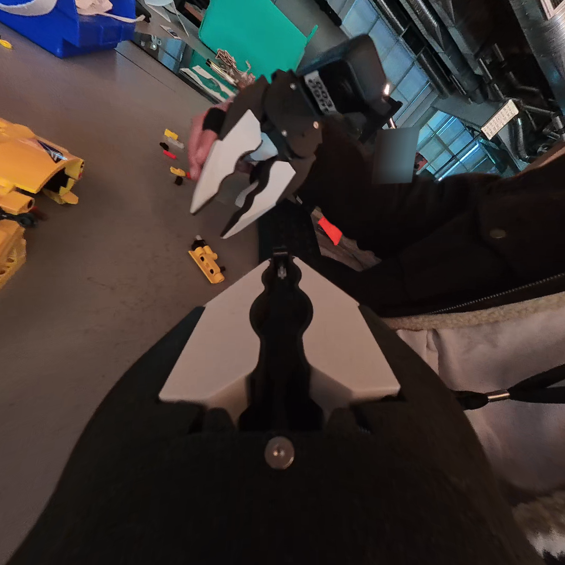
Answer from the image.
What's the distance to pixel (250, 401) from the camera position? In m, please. 0.072 m
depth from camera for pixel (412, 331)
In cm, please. 30.6 cm
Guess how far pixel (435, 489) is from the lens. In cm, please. 4.4 cm
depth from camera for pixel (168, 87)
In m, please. 0.479 m
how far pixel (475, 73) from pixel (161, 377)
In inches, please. 272.2 in
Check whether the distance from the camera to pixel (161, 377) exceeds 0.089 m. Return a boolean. False
